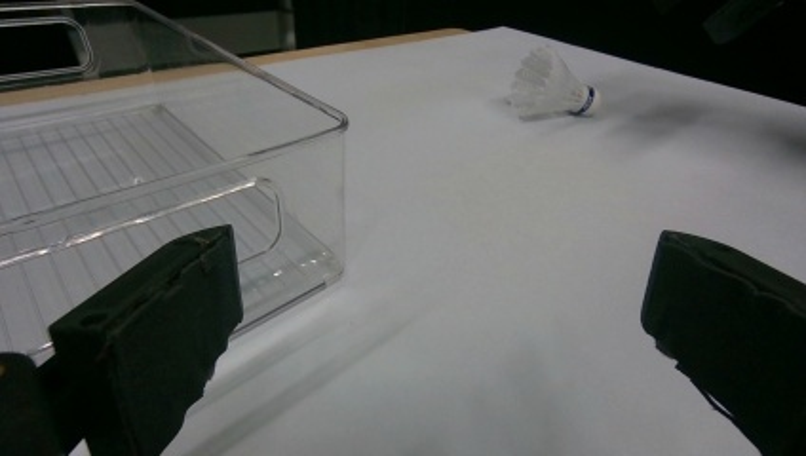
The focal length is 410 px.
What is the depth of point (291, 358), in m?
0.164
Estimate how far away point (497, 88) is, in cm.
43.9
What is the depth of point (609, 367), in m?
0.172
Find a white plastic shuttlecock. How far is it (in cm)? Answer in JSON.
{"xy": [550, 92], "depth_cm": 36.0}
